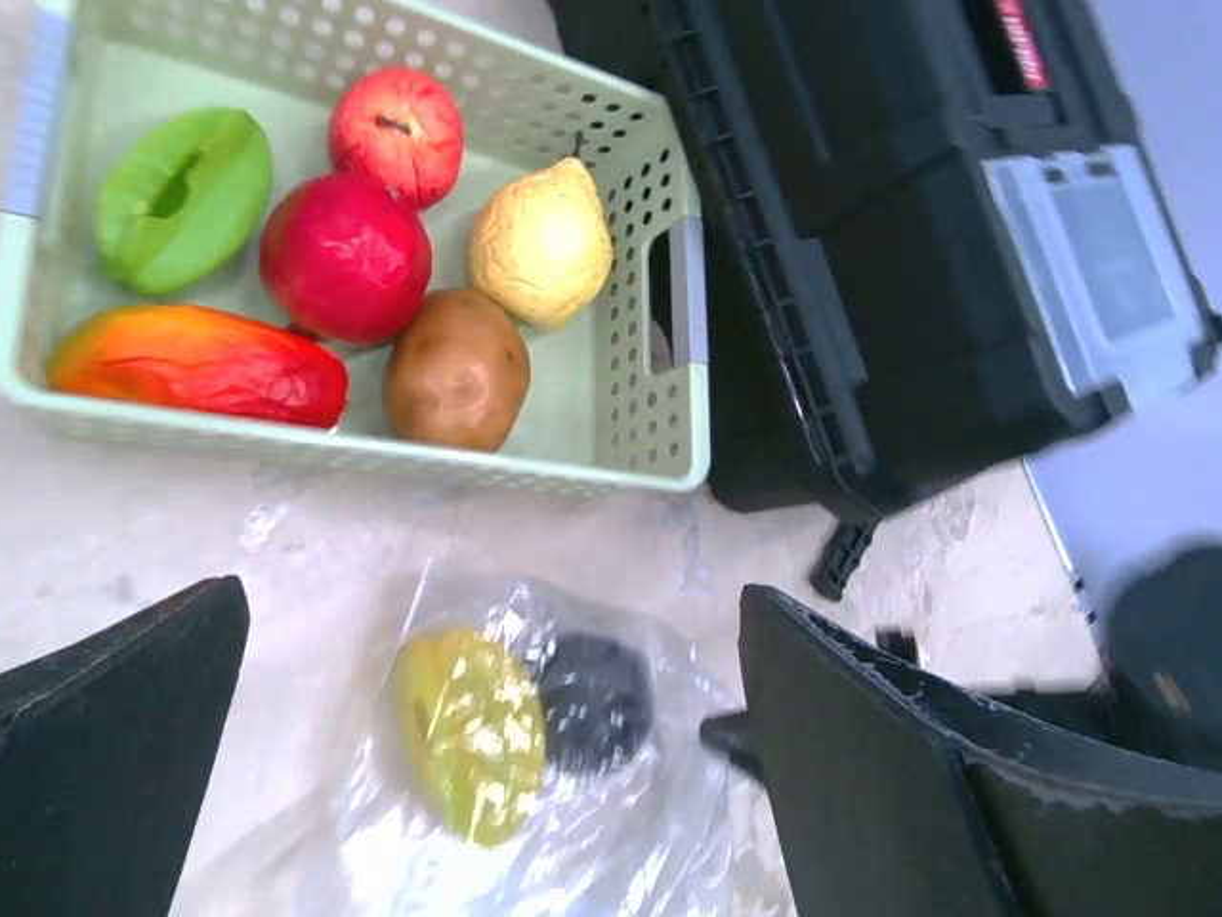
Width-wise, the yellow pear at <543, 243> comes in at 7.3 cm.
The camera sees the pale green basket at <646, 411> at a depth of 42.4 cm.
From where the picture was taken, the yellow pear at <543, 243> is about 39.6 cm away.
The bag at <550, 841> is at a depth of 40.5 cm.
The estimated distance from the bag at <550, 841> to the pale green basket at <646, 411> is 21.9 cm.
